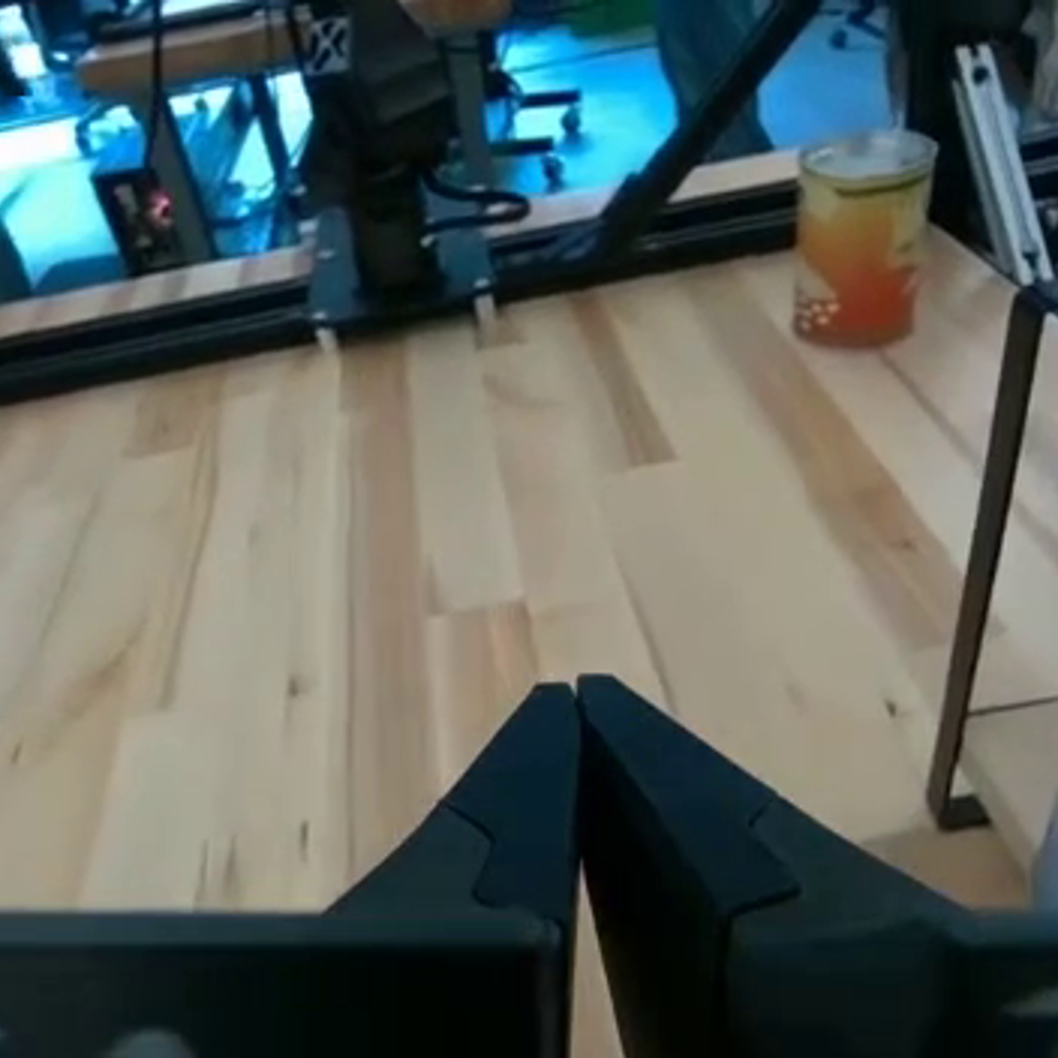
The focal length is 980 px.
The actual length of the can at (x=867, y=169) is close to 109 millimetres.
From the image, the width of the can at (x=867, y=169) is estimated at 65 millimetres.
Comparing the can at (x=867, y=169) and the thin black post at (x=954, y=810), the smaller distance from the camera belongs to the thin black post.
